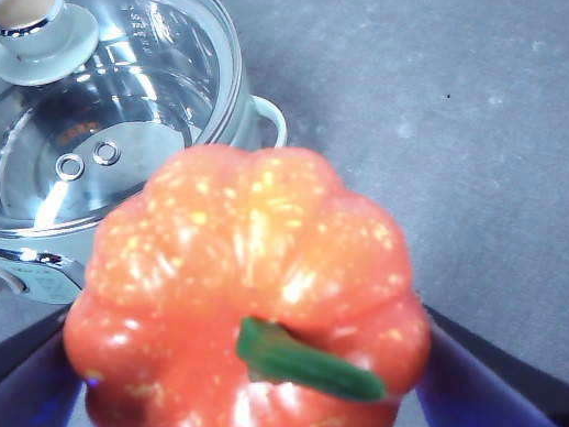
Distance of the pot seen at <9, 267> from the gripper fingertips? Reply in plain English. The gap between the jaw tips and the pot seen at <9, 267> is about 23.3 cm.
how far is the orange pumpkin seen at <250, 249> away from the gripper tips
Reply in plain English. Distance from the fingertips to the orange pumpkin seen at <250, 249>: 4.3 cm.
